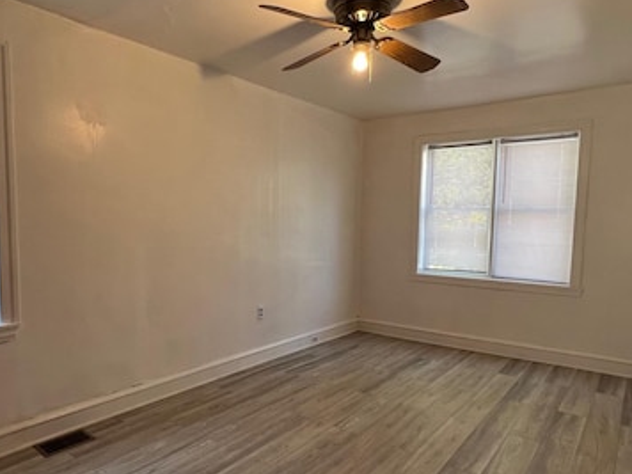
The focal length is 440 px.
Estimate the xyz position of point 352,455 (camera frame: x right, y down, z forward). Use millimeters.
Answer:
(197, 1248, 2460)

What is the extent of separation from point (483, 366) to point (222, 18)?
3.55 metres

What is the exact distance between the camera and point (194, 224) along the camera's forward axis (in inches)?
134

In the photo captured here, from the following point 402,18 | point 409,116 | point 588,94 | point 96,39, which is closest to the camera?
point 402,18

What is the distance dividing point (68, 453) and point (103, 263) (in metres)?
1.14

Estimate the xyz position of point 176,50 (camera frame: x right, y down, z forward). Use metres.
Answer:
(-0.99, -1.29, 3.11)

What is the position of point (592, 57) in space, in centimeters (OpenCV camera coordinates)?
(192, -125, 332)

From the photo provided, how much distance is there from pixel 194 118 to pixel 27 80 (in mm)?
1160

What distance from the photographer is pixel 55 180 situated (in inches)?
101

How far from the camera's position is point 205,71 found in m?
3.44

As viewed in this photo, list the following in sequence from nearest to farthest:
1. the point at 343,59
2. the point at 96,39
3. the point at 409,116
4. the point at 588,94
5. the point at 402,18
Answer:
1. the point at 402,18
2. the point at 96,39
3. the point at 343,59
4. the point at 588,94
5. the point at 409,116

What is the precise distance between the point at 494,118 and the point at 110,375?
4.08 m

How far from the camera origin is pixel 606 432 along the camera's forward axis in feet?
9.39

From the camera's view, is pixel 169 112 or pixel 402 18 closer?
pixel 402 18

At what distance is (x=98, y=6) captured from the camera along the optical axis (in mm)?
2454

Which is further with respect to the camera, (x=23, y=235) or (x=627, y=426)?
(x=627, y=426)

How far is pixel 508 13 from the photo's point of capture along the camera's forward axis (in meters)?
2.61

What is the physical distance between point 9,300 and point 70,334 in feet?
1.35

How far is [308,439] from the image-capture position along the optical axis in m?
2.62

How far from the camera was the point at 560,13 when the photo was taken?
262 centimetres

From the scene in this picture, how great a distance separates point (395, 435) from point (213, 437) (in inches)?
43.9

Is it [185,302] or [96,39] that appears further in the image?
[185,302]

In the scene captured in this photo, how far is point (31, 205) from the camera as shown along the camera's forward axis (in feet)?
8.05
